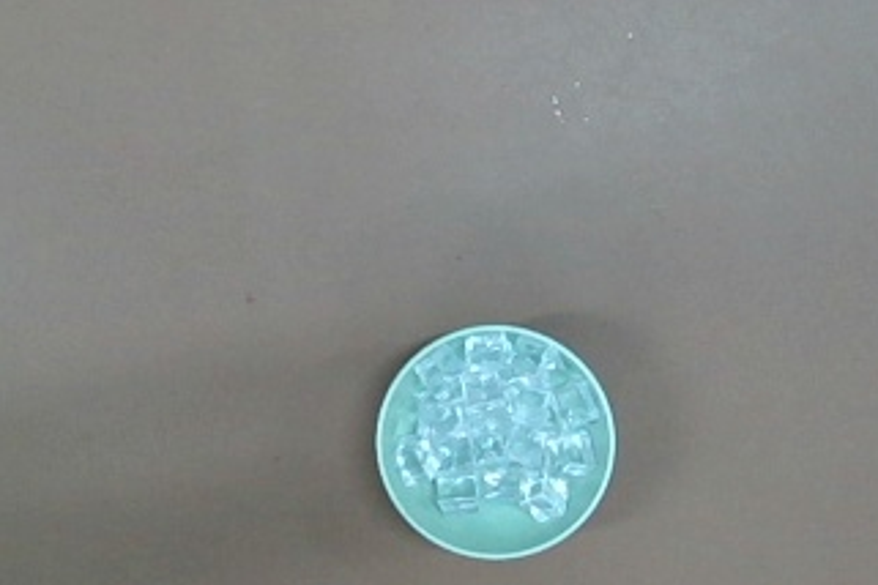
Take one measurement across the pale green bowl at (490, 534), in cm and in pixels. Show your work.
True size ≈ 13.5 cm
Edge pixels: (376, 442), (614, 442)
Apparent size = 614 − 376 = 238 px
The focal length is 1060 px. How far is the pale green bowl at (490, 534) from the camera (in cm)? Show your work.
Depth = focal length × true size / apparent size = 1060 × 13.5 / 238 = 60.1 cm
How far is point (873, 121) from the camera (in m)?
0.62
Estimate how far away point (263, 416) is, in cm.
64.9
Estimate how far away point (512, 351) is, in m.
0.60
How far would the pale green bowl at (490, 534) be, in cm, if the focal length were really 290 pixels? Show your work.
Depth = focal length × true size / apparent size = 290 × 13.5 / 238 = 16.4 cm
